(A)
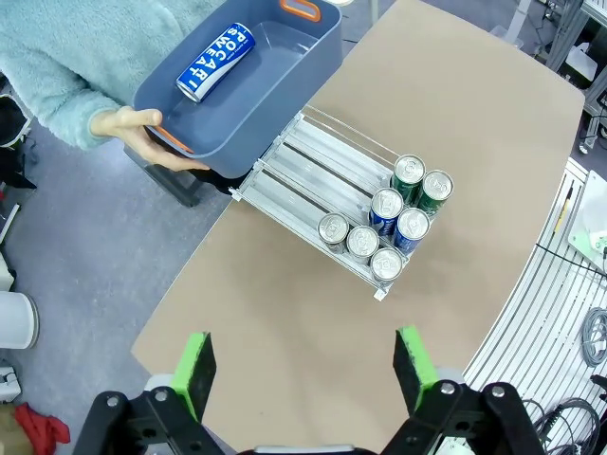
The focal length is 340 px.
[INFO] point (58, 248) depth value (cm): 184.3
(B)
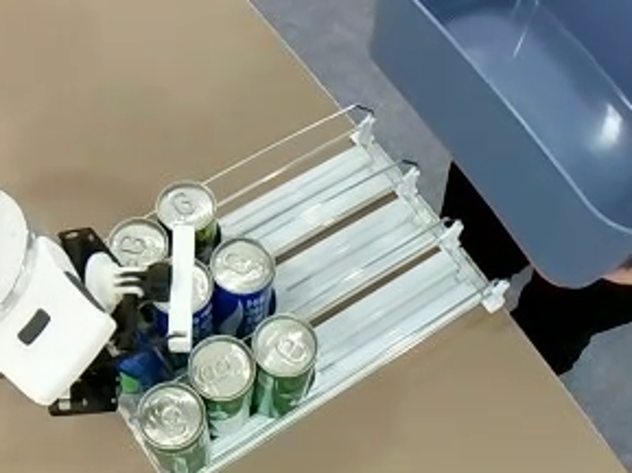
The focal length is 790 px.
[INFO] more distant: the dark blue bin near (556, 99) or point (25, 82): point (25, 82)
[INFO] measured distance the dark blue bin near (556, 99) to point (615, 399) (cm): 131.8
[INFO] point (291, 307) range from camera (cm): 75.8
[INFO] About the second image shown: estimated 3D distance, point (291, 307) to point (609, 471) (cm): 35.5
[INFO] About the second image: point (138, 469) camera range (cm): 67.8
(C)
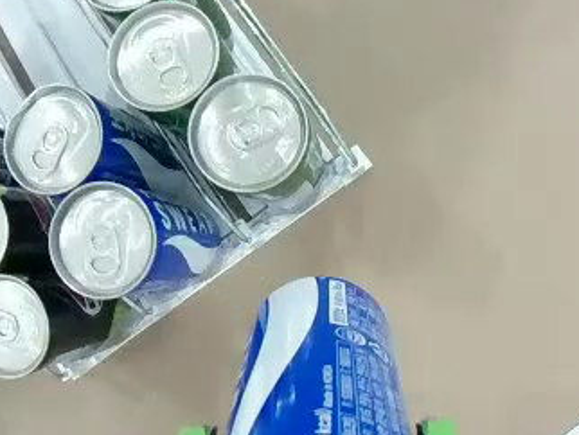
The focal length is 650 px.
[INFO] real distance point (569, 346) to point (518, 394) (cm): 4.6
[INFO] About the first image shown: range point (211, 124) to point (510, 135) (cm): 63.6
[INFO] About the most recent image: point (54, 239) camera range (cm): 27.9
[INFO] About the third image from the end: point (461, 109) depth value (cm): 68.8
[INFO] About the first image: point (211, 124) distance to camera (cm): 48.3
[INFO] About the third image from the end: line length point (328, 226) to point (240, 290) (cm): 25.1
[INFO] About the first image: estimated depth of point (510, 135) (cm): 65.8
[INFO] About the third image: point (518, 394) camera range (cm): 39.1
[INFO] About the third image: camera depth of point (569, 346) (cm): 38.9
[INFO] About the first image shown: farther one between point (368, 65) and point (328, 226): point (368, 65)
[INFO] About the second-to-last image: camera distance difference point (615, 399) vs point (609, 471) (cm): 102.8
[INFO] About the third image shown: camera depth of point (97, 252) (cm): 27.8
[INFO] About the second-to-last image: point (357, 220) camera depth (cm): 81.1
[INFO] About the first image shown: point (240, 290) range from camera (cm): 68.4
